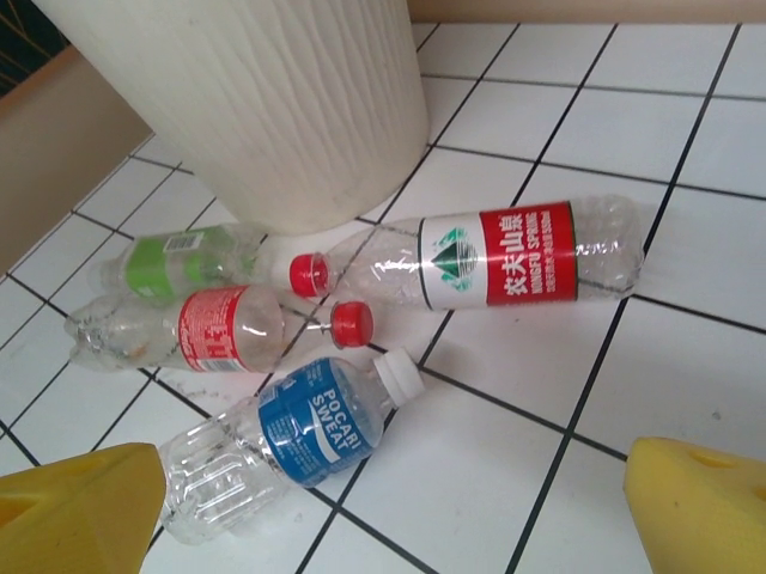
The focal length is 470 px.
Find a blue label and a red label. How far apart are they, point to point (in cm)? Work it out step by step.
Blue label: at (315, 439), depth ≈ 24.7 cm
Red label: at (530, 239), depth ≈ 27.0 cm
Offset across the image ≈ 16.1 cm
Depth offset = 27.0 - 24.7 = 2.3 cm
Distance = √(offset across the image² + depth offset²) = √(16.1² + 2.3²) = 16.3 cm
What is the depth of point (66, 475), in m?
0.076
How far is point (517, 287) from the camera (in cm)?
27.8
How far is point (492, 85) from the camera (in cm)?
46.2
